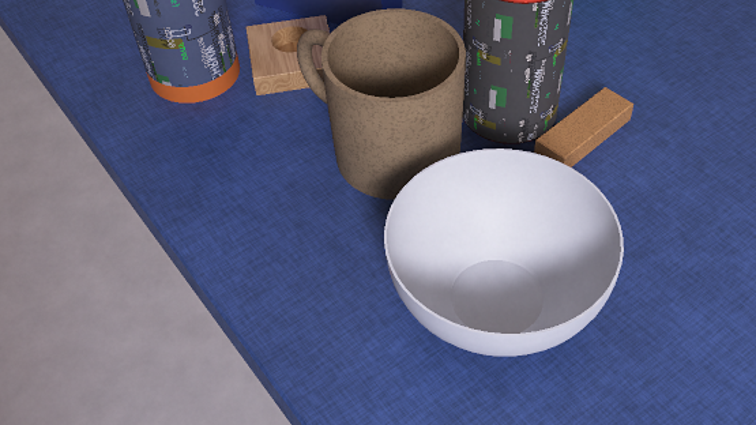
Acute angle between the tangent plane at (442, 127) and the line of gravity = 1°
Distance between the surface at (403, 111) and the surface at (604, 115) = 15.7cm
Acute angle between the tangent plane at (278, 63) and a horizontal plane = 0°
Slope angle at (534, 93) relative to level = 90°
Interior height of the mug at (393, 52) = 8.1cm
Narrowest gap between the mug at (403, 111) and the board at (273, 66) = 2.6cm
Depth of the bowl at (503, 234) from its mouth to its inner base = 5.8cm
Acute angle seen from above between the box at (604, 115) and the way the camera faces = 51°
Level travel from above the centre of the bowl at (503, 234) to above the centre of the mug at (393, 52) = 13.2cm
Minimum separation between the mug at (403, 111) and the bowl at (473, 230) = 2.7cm
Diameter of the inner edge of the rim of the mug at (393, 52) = 7.8cm
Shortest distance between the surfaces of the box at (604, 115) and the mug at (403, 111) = 4.9cm
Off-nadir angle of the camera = 40°
